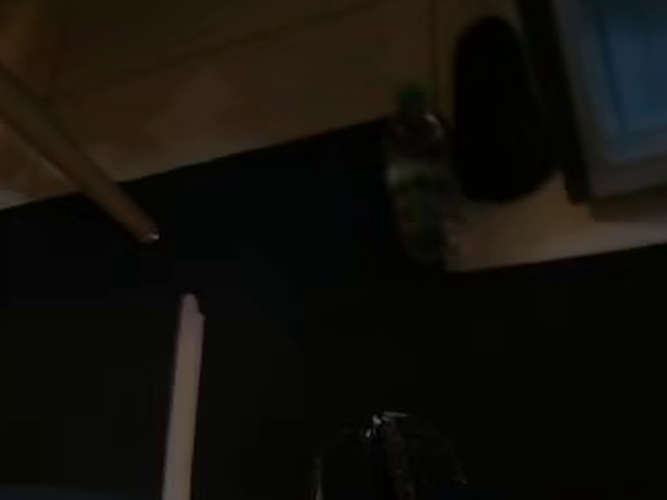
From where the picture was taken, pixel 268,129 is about one thousand seventy-five millimetres away.
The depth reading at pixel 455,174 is eight hundred seventy-seven millimetres.
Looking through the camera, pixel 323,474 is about eighty-five millimetres away.
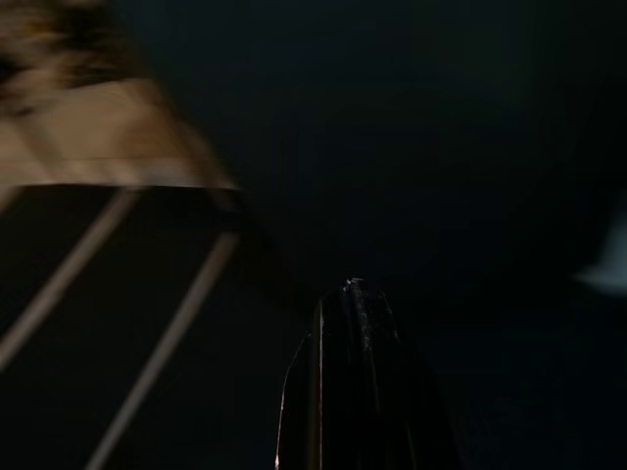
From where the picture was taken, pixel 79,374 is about one thousand thirteen millimetres away.
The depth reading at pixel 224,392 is eight hundred fifty-eight millimetres.
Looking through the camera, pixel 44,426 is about nine hundred forty-six millimetres away.
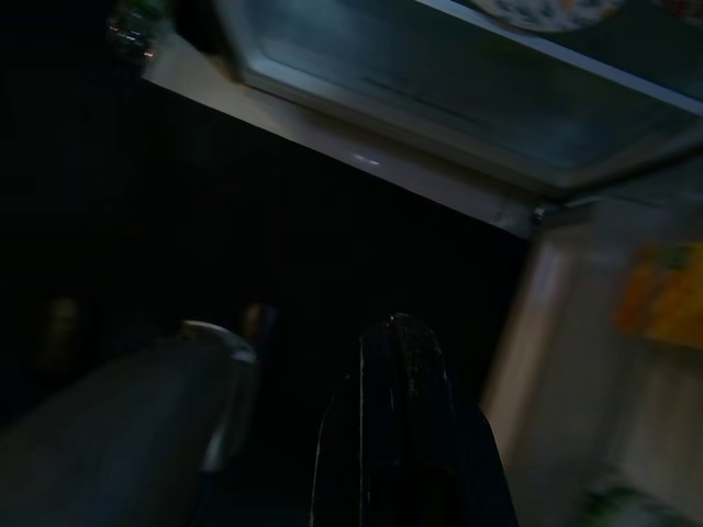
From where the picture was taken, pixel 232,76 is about five hundred seventy-one millimetres away.
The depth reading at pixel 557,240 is five hundred eleven millimetres.
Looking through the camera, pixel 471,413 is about seventy-five millimetres away.
